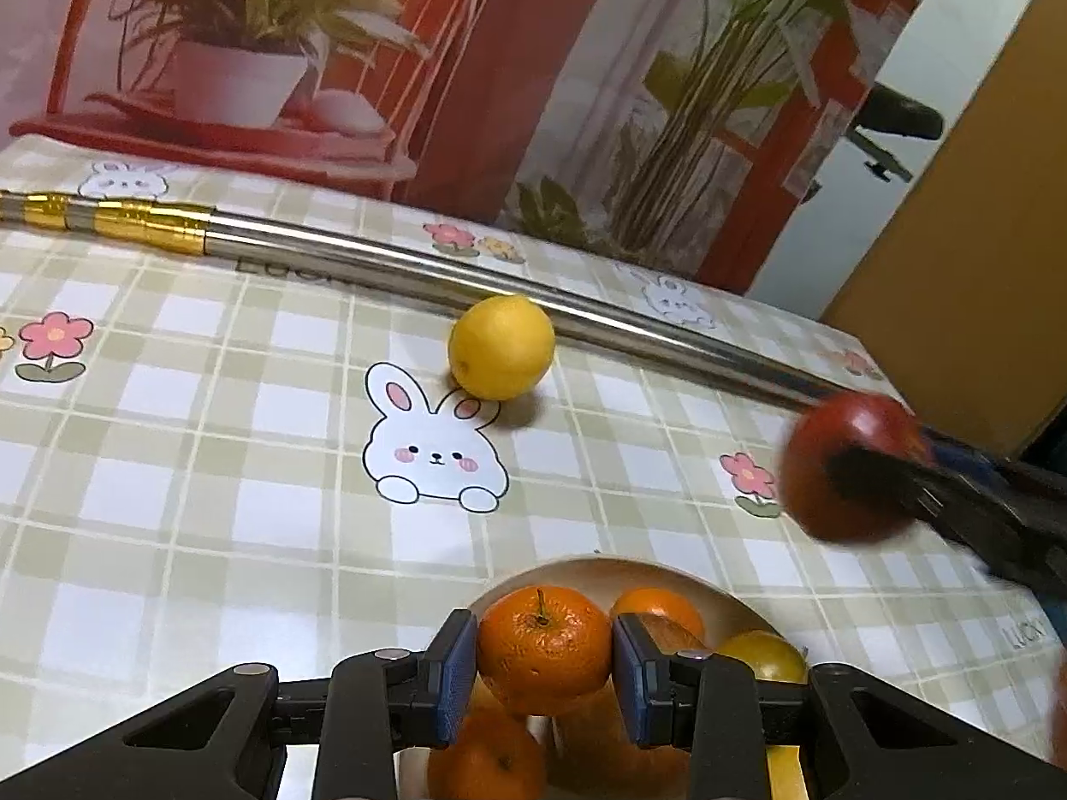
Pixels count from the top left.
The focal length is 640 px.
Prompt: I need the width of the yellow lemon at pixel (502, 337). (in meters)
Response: Looks like 0.054 m.

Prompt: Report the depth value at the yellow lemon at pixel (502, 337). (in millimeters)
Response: About 314 mm from the camera.

